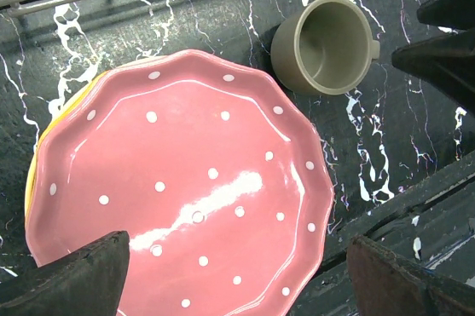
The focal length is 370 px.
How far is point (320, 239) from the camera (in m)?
0.27
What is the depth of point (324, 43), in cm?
29.6
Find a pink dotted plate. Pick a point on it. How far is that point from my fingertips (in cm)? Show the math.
Where the fingertips would meet: pixel (236, 240), depth ≈ 14.9 cm
Pink dotted plate: pixel (180, 162), depth ≈ 23.6 cm
Ahead = object depth − fingertip depth = 23.6 − 14.9 = 8.7 cm
Right of the fingertips ≈ -3.7 cm
Down from the fingertips ≈ -3.9 cm
Straight-line distance = √(ahead² + right² + down²) = √(8.7² + (-3.7)² + (-3.9)²) = 10.2 cm
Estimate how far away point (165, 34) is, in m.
0.26
